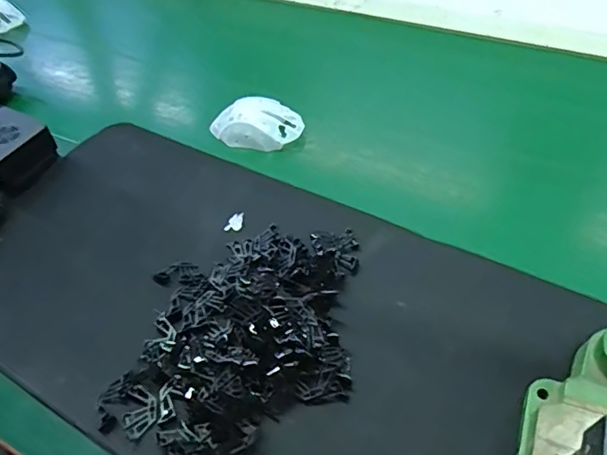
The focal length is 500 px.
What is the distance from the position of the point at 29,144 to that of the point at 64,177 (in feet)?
0.171

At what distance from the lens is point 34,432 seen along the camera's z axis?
42.0 cm

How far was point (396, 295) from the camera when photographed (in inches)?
17.87

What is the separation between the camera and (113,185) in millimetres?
556

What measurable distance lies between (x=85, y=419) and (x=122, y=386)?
1.45 inches

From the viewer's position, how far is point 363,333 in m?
0.427

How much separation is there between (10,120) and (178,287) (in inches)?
11.97

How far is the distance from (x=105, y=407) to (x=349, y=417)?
7.83 inches

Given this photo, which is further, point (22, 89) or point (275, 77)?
point (275, 77)

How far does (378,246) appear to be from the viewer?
48.9cm

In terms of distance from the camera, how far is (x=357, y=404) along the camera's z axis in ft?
1.302

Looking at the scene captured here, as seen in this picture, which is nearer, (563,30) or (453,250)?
(453,250)

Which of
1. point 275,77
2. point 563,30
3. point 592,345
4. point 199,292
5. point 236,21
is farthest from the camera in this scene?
point 236,21

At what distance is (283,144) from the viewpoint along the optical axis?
59.6cm

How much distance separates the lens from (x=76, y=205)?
0.551 m

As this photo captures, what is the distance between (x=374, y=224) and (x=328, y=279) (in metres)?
0.087

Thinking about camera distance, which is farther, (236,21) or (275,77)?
(236,21)

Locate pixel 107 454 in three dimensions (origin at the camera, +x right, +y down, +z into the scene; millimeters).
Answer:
(-154, 178, 395)

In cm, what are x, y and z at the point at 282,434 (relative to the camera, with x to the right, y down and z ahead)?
(-1.7, 16.1, 38.9)

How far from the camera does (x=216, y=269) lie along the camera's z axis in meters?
0.481

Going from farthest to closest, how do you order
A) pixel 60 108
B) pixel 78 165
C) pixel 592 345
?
pixel 60 108
pixel 78 165
pixel 592 345

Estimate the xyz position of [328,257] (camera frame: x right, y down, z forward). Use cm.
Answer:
(2.3, 2.8, 46.5)
